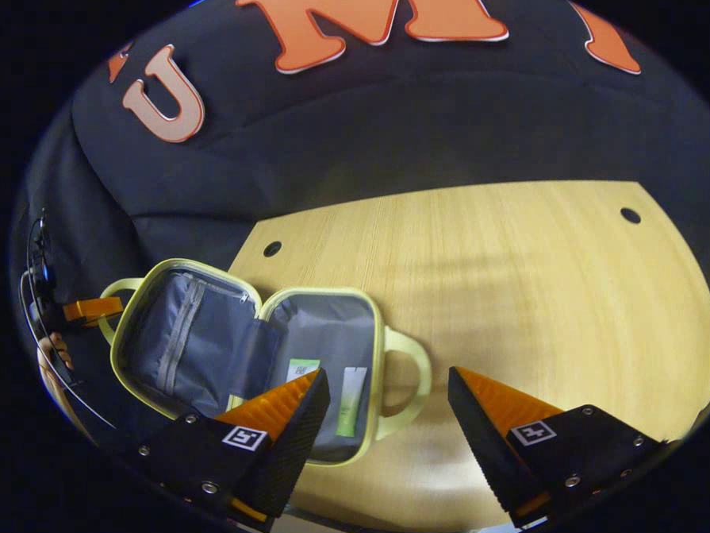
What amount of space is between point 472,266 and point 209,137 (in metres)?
0.624

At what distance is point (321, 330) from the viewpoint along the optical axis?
0.429 meters

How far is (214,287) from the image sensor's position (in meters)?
0.455

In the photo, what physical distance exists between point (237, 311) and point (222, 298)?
0.045 m

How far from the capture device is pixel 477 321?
0.347 m

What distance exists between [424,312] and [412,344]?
3.61 inches

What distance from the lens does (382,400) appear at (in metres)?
0.320

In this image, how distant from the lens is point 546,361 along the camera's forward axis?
0.859 feet

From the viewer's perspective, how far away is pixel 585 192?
1.316 feet

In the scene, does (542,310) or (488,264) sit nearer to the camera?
(542,310)

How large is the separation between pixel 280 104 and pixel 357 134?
0.165 metres

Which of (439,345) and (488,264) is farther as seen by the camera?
(488,264)

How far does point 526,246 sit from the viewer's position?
1.280 feet

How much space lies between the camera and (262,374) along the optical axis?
373mm

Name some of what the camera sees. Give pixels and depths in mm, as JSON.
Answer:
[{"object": "base handle", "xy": [407, 378], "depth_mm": 332}, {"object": "suitcase", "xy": [244, 354], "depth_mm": 365}, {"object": "table", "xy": [522, 291], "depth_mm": 346}]

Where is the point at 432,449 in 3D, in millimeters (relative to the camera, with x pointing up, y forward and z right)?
(-279, 247, 96)

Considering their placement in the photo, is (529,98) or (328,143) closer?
(529,98)

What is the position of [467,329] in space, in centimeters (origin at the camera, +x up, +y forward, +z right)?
(-10.7, 34.6, 16.7)
